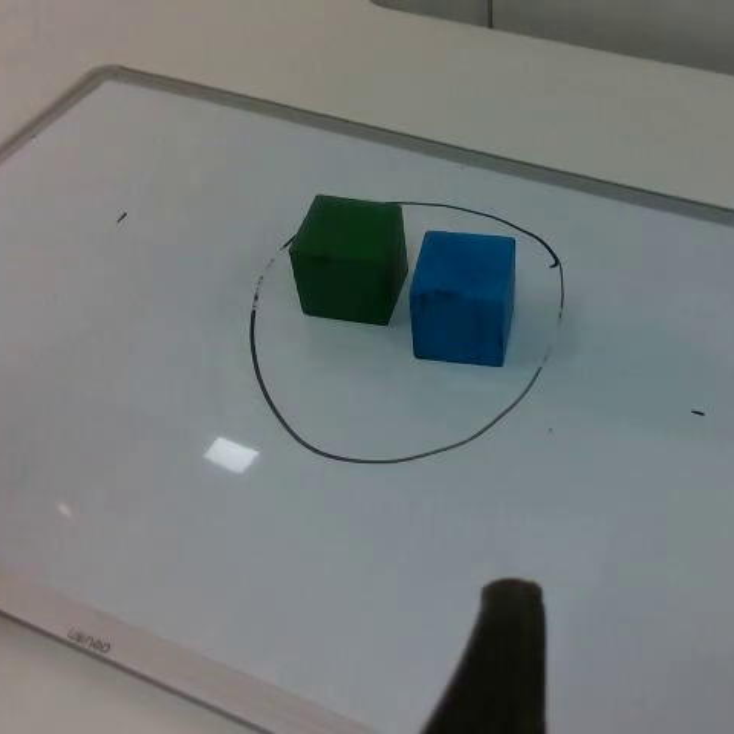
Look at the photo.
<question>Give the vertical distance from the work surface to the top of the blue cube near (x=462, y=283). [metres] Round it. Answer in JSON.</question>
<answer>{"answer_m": 0.06}</answer>
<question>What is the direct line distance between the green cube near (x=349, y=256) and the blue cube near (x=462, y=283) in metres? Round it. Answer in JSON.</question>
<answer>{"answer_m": 0.06}</answer>
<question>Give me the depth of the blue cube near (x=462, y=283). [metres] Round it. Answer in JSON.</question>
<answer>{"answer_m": 0.47}</answer>
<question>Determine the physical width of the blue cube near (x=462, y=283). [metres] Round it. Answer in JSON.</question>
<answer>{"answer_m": 0.05}</answer>
